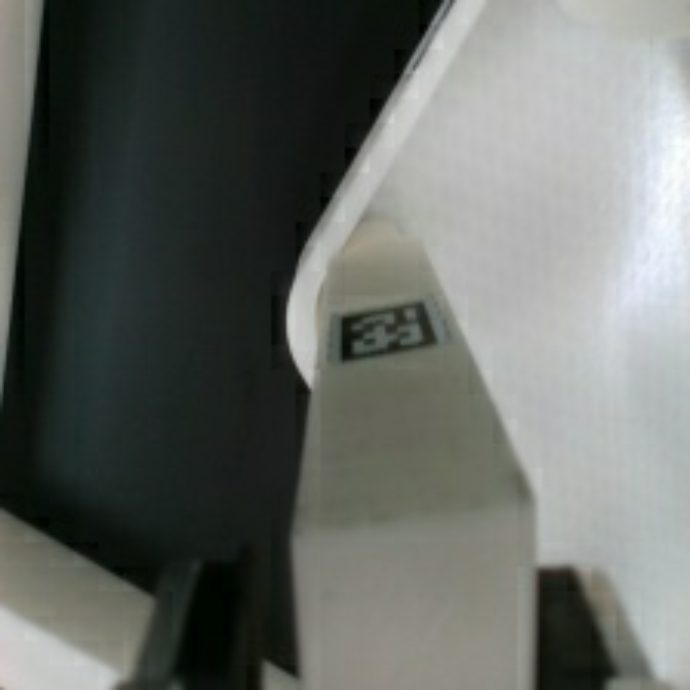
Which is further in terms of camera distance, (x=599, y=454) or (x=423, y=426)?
(x=599, y=454)

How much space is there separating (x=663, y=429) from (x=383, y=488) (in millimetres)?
177

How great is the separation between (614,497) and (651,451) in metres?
0.018

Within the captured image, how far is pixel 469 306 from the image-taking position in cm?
19.0

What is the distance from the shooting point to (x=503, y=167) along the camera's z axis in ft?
0.597

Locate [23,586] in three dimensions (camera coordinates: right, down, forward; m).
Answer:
(-0.133, 0.057, 0.198)

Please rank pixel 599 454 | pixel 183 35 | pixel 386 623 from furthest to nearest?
pixel 599 454 > pixel 183 35 > pixel 386 623

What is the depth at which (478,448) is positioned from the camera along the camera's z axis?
74 mm

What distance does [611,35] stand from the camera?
174 mm

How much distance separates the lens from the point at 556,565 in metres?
0.206

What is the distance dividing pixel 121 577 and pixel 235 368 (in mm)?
76

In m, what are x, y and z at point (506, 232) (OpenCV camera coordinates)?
(0.060, -0.023, 0.186)

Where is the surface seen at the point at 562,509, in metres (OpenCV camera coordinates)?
(0.088, 0.040, 0.204)

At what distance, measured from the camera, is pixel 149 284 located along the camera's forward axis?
0.192 meters

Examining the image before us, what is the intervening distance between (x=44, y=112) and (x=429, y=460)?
0.176m

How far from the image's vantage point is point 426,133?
7.09 inches

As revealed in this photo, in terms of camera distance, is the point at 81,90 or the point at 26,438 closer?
the point at 81,90

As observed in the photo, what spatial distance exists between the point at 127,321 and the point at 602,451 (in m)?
0.194

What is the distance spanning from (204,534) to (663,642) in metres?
0.201

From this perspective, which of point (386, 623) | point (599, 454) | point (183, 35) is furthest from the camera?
point (599, 454)

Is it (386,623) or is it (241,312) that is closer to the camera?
(386,623)

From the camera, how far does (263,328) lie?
195mm

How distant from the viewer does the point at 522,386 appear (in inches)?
7.70
